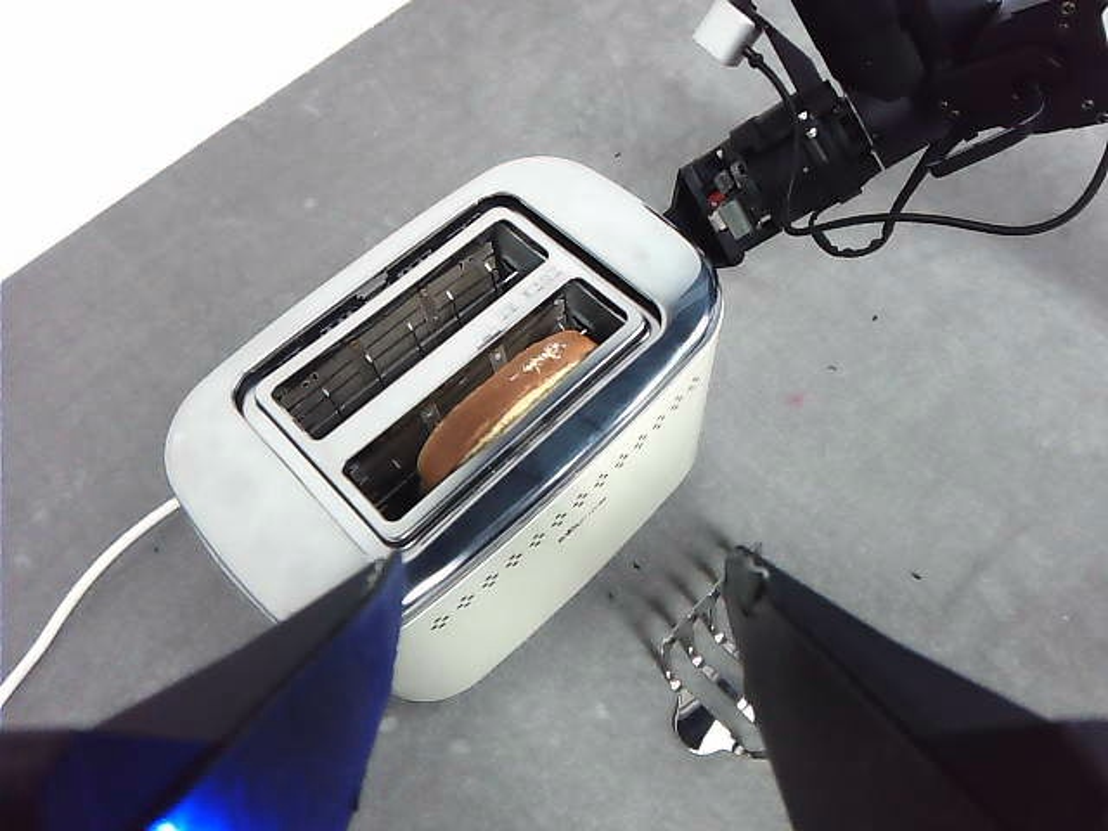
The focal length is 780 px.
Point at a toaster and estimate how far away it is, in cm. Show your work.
Location: (295, 445)
Endpoints: (258, 604), (676, 230)
Span in the image = √((676 - 258)² + (604 - 230)²) = 561 px
Physical span ≈ 24.9 cm
Distance from the camera = focal length × physical span / span in the image = 780 × 24.9 / 561 = 34.6 cm
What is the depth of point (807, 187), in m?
0.47
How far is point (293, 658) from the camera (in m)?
0.09
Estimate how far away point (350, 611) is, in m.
0.10
